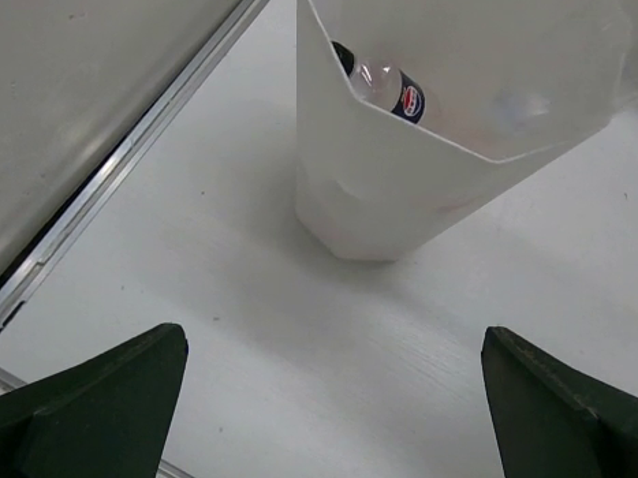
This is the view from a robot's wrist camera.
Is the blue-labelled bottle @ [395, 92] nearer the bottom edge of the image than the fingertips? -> No.
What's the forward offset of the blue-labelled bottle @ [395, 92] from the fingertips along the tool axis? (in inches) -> 14.6 inches.
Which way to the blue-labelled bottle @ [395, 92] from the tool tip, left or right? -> Right for the blue-labelled bottle @ [395, 92].
